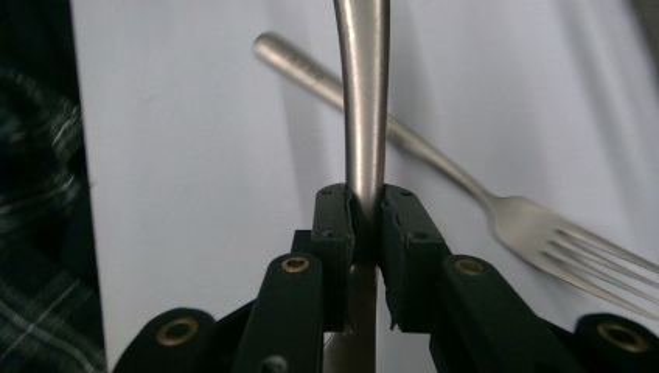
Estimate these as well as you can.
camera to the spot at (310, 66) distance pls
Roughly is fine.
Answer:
It's roughly 16 cm from the lens.
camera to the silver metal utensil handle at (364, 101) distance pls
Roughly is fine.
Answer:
It's roughly 9 cm from the lens.
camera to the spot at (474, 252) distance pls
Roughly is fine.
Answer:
It's roughly 14 cm from the lens.
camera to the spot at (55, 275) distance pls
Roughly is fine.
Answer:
It's roughly 20 cm from the lens.
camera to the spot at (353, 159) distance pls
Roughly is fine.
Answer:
It's roughly 9 cm from the lens.
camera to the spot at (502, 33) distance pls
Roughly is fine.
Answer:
It's roughly 16 cm from the lens.
